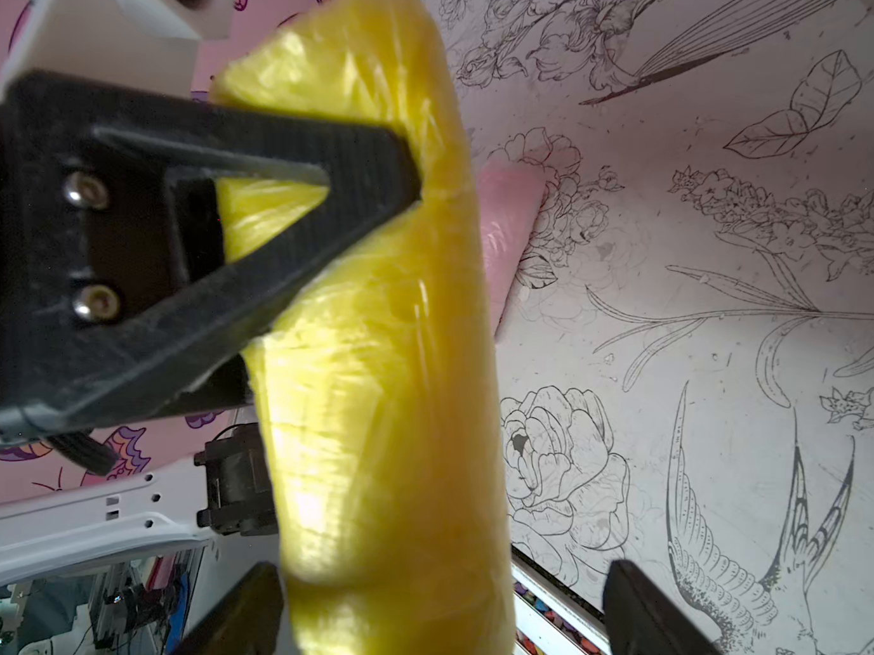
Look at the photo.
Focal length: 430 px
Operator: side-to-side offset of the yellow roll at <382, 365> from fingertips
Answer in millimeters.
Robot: 12 left
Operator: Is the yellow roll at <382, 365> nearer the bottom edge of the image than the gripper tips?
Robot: no
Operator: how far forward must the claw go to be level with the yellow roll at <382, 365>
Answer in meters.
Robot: 0.011
